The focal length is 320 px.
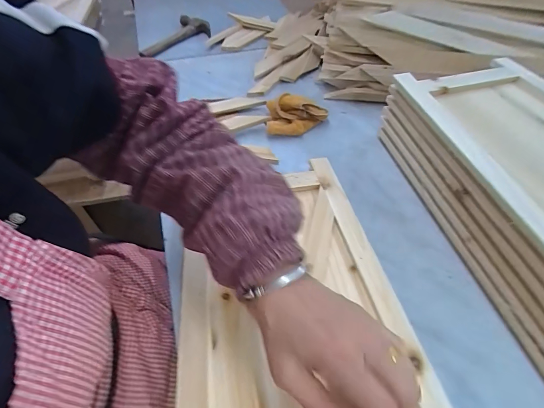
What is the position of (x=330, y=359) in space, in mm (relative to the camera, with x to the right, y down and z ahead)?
(35, 95, 193)

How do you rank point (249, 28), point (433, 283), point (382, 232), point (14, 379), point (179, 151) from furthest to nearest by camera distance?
point (249, 28) → point (382, 232) → point (433, 283) → point (179, 151) → point (14, 379)

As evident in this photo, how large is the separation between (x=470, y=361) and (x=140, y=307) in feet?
1.16

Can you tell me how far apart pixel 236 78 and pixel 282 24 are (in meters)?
0.21

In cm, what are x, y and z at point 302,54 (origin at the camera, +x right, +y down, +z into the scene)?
(6.8, -32.8, 69.7)

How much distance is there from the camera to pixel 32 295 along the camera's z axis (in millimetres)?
168

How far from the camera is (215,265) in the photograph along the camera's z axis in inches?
9.40

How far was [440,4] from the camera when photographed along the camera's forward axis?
0.56 m

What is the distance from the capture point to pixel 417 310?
0.37m

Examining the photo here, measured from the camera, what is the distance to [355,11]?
556mm

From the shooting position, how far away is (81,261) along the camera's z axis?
7.98 inches

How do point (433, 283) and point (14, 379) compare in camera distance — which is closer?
point (14, 379)

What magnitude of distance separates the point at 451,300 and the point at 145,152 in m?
0.37

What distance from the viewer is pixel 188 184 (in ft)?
0.80

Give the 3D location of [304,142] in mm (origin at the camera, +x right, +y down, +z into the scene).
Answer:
(54, -104, 540)

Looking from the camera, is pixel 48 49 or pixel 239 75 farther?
pixel 239 75

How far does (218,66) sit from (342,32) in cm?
28.0

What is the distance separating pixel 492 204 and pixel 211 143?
294 mm

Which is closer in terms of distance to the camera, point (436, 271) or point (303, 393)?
point (303, 393)

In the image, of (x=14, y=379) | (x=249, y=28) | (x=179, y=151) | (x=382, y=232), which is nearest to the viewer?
(x=14, y=379)

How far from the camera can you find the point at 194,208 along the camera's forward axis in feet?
0.82

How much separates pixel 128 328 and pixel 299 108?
0.41 metres

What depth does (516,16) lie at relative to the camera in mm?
578
